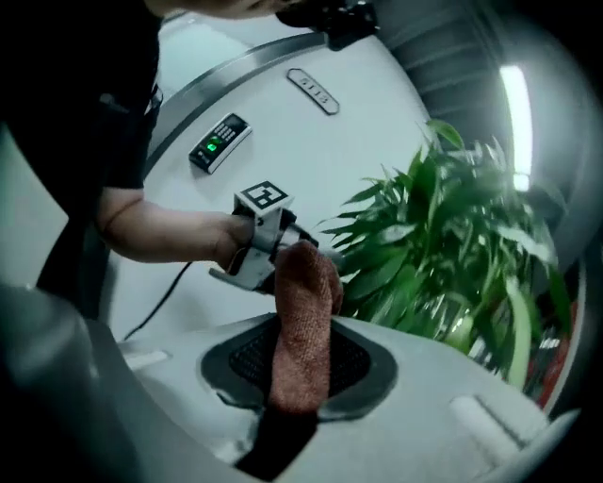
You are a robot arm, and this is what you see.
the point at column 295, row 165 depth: 43.7 cm
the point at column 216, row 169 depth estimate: 34.3 cm
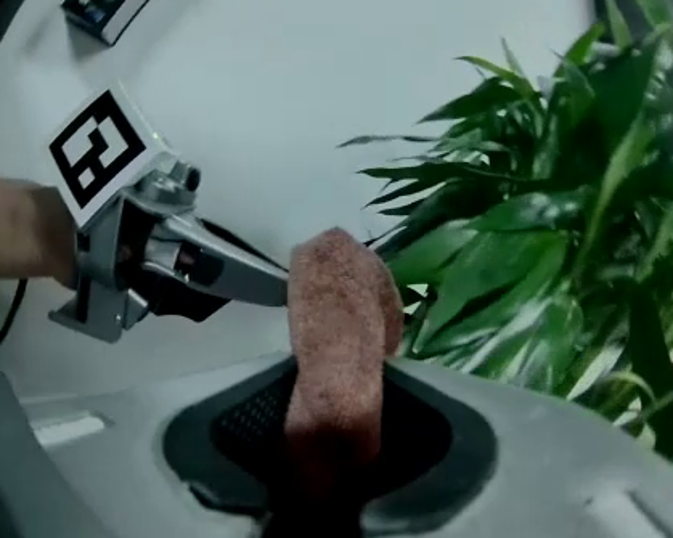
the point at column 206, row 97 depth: 23.5 cm
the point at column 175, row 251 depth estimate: 13.2 cm
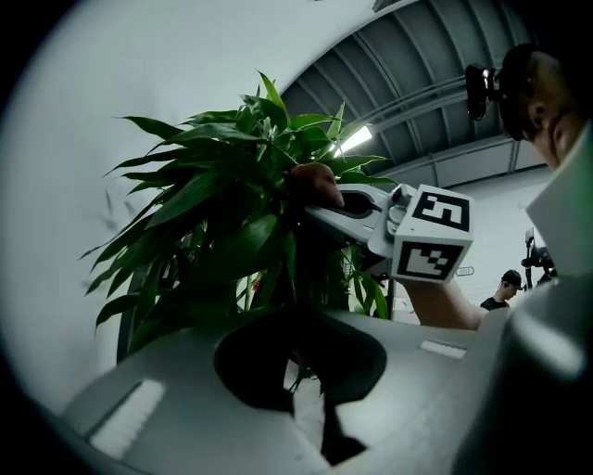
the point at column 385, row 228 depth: 13.3 cm
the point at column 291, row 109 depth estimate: 151.5 cm
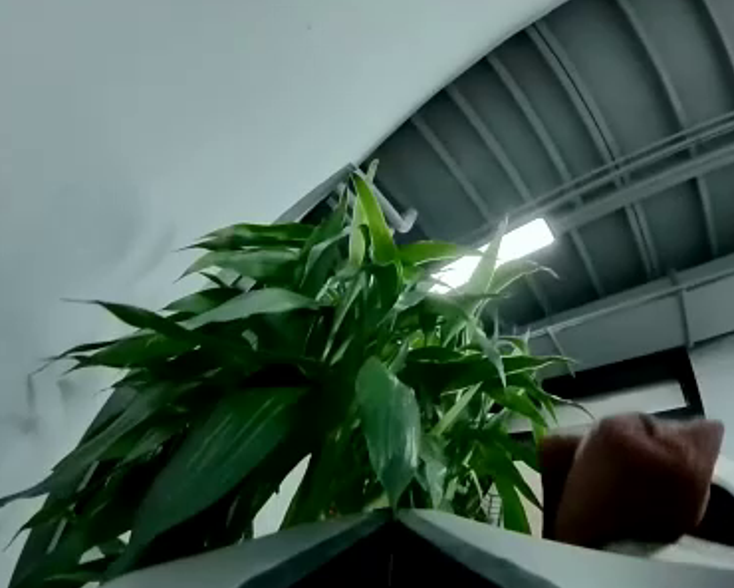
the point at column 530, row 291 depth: 224.3 cm
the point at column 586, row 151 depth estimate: 151.6 cm
